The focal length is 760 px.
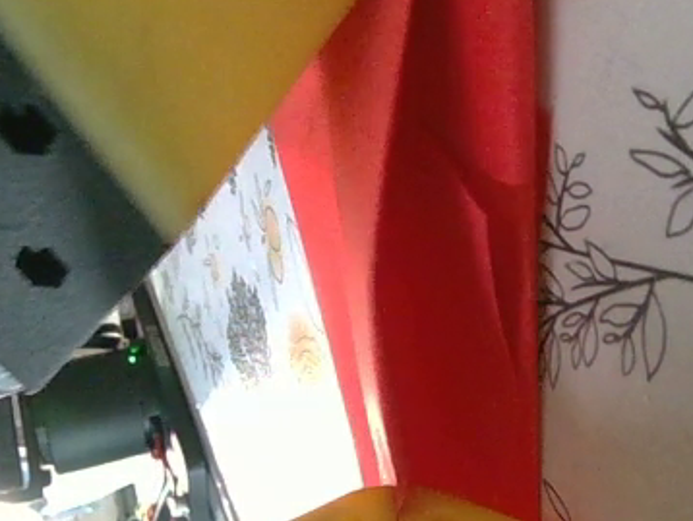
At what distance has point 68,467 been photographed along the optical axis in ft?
1.346

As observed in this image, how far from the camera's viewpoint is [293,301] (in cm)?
16.7

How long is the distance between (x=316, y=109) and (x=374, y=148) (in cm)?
2.7

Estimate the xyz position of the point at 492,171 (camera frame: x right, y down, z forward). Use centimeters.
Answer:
(1.4, -0.9, 7.3)

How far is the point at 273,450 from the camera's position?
214 millimetres

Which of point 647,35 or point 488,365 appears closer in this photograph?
point 647,35

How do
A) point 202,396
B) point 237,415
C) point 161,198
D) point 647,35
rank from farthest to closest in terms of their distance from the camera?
point 202,396 → point 237,415 → point 161,198 → point 647,35

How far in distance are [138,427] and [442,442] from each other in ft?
1.181

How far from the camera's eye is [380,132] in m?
0.082

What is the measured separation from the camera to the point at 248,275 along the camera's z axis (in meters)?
0.205

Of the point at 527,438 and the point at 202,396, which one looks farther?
the point at 202,396

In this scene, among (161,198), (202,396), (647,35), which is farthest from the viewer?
(202,396)

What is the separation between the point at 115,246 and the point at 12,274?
0.043ft

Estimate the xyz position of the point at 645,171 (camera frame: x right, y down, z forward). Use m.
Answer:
(0.024, -0.007, 0.060)

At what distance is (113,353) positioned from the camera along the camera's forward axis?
1.430 feet

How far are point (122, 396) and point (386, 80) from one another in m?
0.370

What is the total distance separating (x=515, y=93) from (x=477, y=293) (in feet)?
0.069

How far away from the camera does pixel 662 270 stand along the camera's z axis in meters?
0.060

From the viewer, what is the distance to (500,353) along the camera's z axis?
0.257 feet

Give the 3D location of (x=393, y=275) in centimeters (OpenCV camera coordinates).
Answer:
(0.5, 0.2, 8.4)

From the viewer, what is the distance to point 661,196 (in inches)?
2.33

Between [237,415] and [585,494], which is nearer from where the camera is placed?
[585,494]

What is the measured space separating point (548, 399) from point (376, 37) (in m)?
0.043
